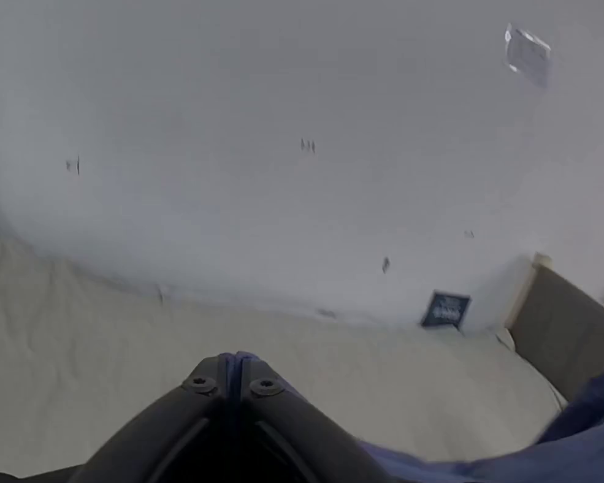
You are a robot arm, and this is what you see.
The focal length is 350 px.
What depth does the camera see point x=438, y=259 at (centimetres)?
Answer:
112.5 cm
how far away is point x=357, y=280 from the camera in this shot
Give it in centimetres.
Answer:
109.7 cm
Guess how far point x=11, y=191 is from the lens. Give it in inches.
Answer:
32.3 in
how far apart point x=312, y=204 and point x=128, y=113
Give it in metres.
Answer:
0.574 m
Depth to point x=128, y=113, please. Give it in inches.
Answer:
32.0 in
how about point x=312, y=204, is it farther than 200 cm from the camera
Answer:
No
